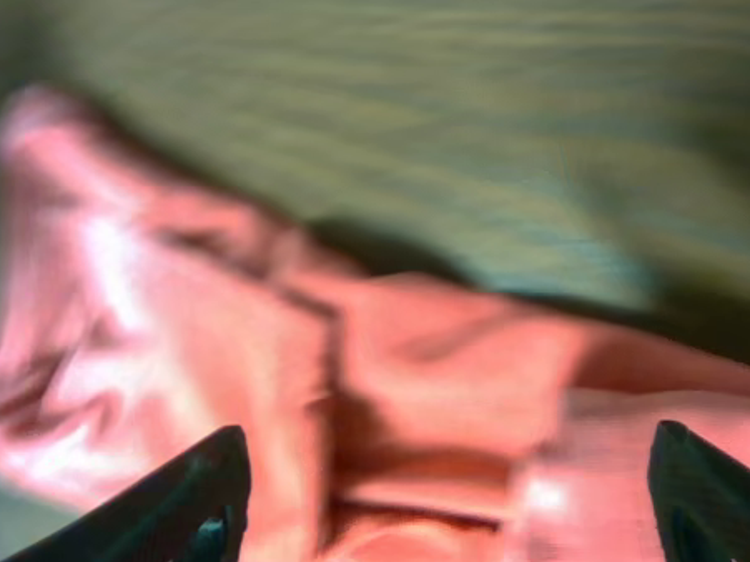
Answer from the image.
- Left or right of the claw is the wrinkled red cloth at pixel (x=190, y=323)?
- Left
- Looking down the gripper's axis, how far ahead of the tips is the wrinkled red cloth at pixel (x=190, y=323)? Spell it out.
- One hundred eleven millimetres
